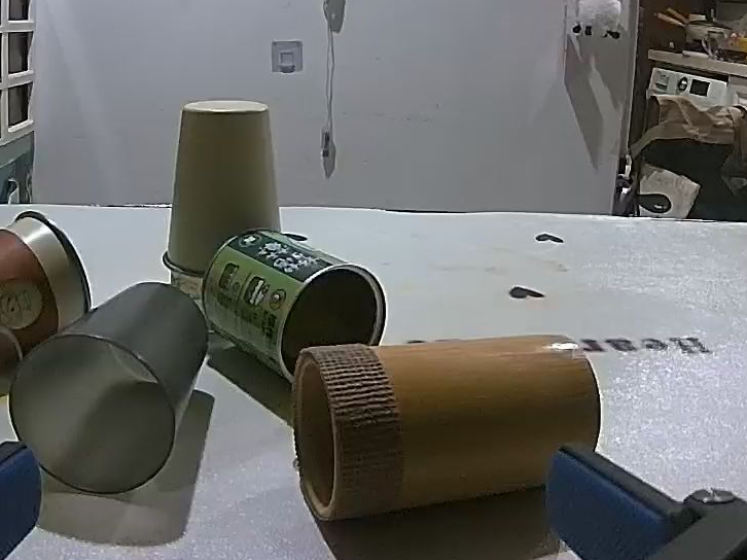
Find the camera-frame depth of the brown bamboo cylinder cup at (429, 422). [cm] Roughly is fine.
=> 28 cm
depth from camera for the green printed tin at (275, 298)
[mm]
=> 397 mm
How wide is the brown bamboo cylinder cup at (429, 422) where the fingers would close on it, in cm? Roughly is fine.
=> 6 cm
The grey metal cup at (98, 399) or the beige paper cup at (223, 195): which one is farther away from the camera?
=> The beige paper cup
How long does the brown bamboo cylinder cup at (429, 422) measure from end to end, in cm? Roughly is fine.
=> 13 cm
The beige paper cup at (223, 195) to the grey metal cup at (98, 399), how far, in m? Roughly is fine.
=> 0.19 m
